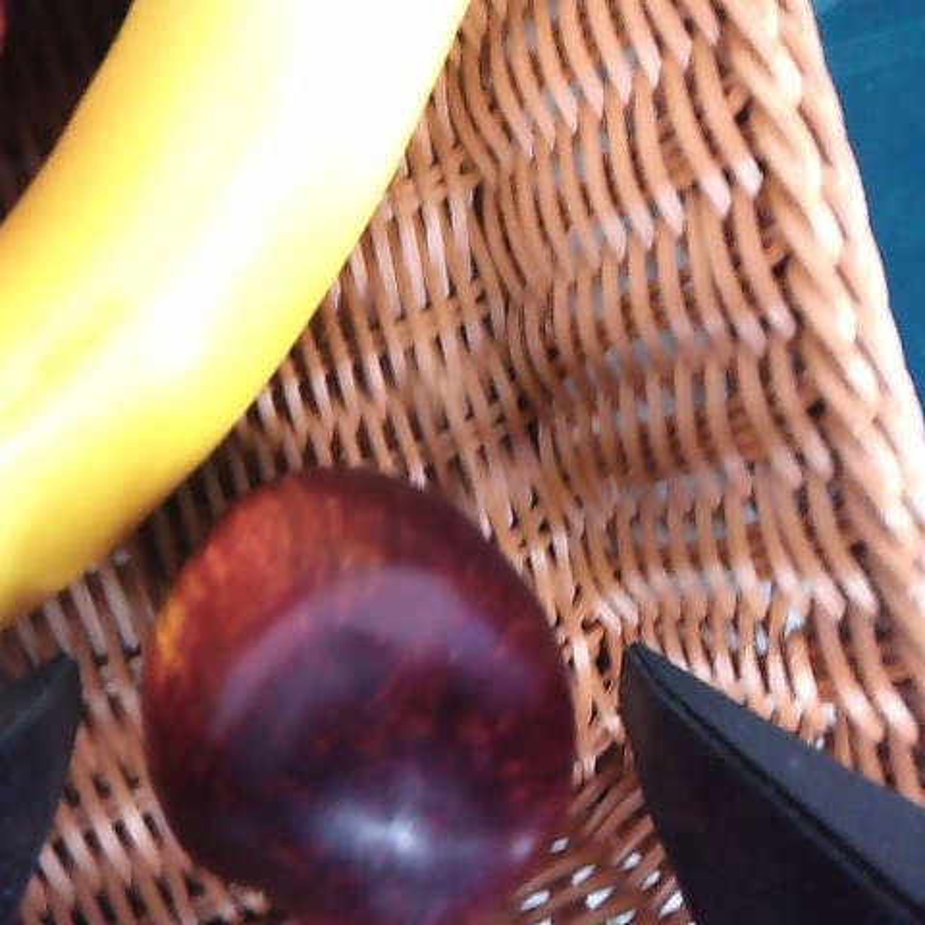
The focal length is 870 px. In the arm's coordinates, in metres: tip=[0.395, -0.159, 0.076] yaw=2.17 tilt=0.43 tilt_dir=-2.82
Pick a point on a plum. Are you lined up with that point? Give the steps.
Plum: at (363, 700)
Going straight down, the gripper lands at: (360, 674)
Error right in the image ≈ -0.002 m
Error up in the image ≈ 0.000 m
Image right, in the arm's axes = (cos(yaw), sin(yaw)) = (cos(2.17), sin(2.17)) = (-0.564, 0.826)
Image up, in the arm's axes = (-sin(yaw), cos(yaw)) = (-0.826, -0.564)
Move = error right × image right + error up × image up = -0.002 × (-0.564, 0.826) + 0.000 × (-0.826, -0.564) = (0.001, -0.002) m
New position = tip + move = (0.395, -0.159) + (0.001, -0.002) = (0.396, -0.161) m
Distance to move = √(0.001² + (-0.002)²) = 0.002 m
Lined up (within 0.02 m)? 0.002 < 0.02, so yes
